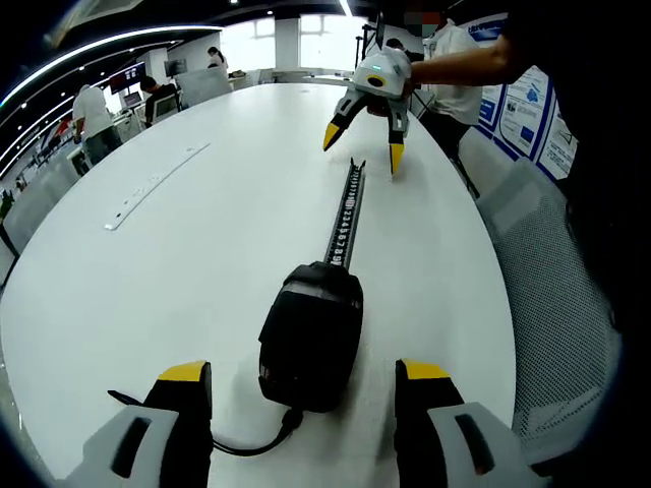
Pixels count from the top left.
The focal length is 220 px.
Q: How much distance separates the camera from the spot at 426,340? Tell me briefly.
A: It's about 16.3 cm away.
Q: What is the depth value of the spot at 482,147? Tell me briefly.
A: Looks like 142.8 cm.
Q: Estimate the camera's range to the case at 310,337. Tell me briefly.
A: Roughly 8.6 cm from the viewpoint.
Q: Is the spot at 198,176 less than 20 cm away from where the picture was taken? Answer yes or no.
A: No
Q: the camera and the spot at 451,358 more than 6 cm apart? Answer yes or no.
A: Yes
Q: quick q: the spot at 175,177 under 10 cm from the cam? Answer yes or no.
A: No
